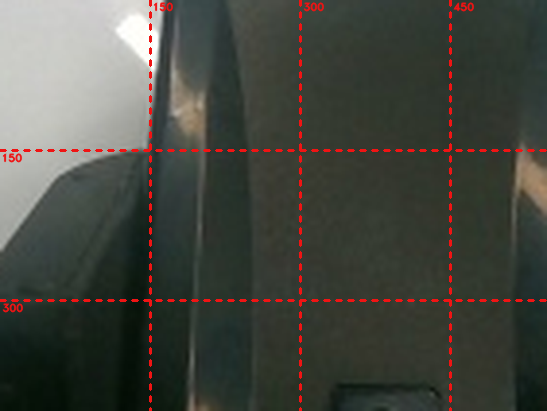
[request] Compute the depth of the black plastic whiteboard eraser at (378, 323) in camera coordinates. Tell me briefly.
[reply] Roughly 79 millimetres from the viewpoint.
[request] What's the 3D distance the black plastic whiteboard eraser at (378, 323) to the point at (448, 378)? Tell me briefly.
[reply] Estimated: 8 millimetres.
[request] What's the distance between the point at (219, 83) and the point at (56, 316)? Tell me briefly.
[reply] roughly 34 millimetres
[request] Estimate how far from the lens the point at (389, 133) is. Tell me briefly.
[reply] Around 88 millimetres.
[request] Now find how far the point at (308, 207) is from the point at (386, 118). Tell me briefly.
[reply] 13 millimetres or so.
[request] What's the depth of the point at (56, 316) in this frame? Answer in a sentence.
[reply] That's 69 millimetres.
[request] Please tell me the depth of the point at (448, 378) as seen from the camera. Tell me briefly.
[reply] 77 millimetres, roughly.
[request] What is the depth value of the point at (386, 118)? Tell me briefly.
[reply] Looks like 89 millimetres.
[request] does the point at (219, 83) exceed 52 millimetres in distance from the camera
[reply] yes
